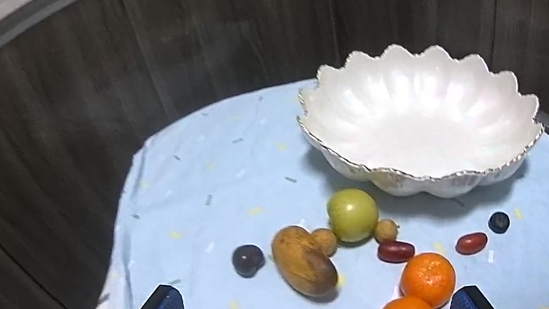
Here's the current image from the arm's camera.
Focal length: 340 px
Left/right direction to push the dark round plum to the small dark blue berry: right.
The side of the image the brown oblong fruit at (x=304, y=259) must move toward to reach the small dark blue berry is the right.
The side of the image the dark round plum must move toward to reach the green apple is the right.
